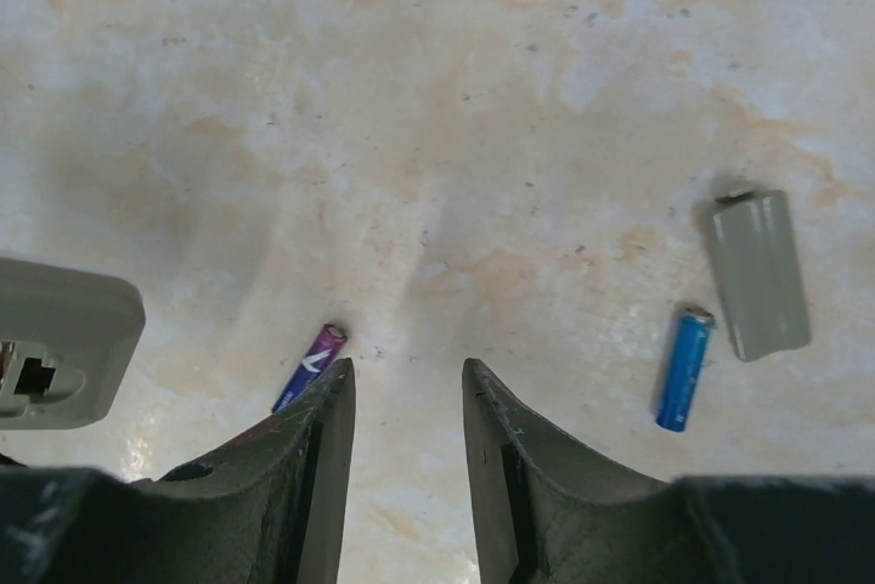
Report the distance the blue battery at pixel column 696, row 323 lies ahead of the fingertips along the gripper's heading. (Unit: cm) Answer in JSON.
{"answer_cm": 2.4}
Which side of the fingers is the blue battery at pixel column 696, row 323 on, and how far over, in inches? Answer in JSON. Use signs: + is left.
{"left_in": -3.7}
